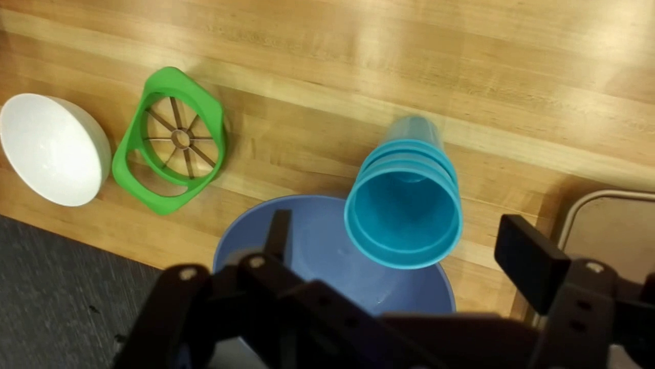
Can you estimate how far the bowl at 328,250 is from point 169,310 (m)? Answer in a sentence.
The Euclidean distance from point 169,310 to the bowl at 328,250 measures 0.38m.
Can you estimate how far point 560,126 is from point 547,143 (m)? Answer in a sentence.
The Euclidean distance from point 547,143 to point 560,126 measures 0.02m.
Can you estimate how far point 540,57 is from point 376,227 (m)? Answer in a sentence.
The Euclidean distance from point 376,227 to point 540,57 measures 0.22m.
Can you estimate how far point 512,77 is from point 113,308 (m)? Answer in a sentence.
The Euclidean distance from point 113,308 to point 512,77 measures 2.61m.
